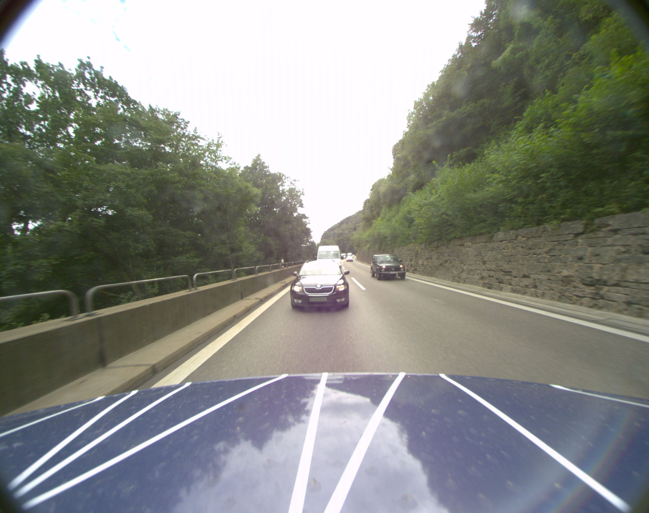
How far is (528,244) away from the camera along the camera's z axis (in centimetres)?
757

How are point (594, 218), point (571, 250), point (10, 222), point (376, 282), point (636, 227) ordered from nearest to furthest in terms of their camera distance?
point (636, 227) → point (594, 218) → point (571, 250) → point (10, 222) → point (376, 282)

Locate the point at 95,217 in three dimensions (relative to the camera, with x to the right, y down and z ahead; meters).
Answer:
(-10.43, -1.89, 10.34)

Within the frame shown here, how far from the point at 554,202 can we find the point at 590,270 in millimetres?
2405

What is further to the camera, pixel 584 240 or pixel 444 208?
pixel 444 208

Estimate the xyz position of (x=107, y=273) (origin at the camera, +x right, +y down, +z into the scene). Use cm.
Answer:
(-968, 66, 1012)

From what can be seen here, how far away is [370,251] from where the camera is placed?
4220 cm

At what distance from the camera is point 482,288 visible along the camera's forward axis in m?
9.31

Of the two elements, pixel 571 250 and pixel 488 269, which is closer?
pixel 571 250

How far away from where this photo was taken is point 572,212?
6.14 meters

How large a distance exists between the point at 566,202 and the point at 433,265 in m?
7.87

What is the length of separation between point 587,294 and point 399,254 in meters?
16.5

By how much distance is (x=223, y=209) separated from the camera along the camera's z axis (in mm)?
19760

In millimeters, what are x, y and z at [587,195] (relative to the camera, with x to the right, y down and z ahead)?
(6904, -1666, 6009)

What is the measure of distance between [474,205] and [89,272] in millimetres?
15678

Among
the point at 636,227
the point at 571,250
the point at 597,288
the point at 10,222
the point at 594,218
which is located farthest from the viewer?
the point at 10,222

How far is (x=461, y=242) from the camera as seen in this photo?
11.6m

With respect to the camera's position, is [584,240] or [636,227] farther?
[584,240]

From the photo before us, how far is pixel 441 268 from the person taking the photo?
13.1m

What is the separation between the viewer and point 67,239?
758 cm

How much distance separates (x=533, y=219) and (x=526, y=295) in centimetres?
255

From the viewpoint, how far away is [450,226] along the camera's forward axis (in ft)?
39.7

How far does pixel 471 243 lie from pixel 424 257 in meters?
5.11
